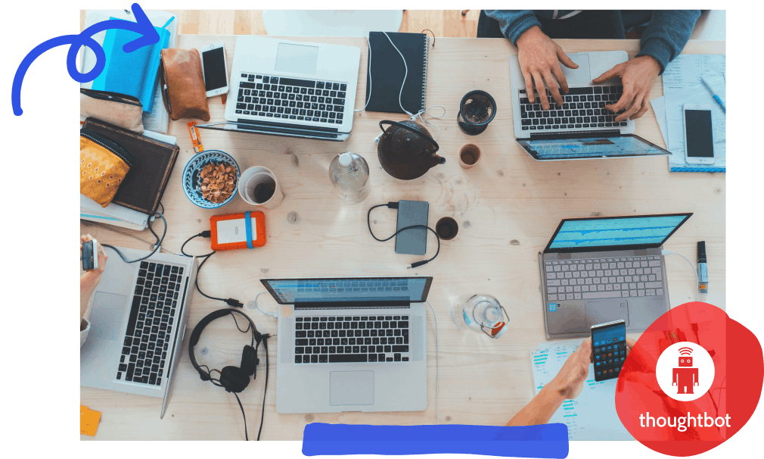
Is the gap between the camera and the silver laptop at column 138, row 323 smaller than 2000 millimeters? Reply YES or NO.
YES

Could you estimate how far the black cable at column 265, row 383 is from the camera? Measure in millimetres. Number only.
1073

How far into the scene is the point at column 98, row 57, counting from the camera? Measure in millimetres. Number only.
1051

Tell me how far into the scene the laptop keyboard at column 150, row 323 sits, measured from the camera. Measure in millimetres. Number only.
1051

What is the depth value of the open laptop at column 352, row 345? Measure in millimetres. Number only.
1065

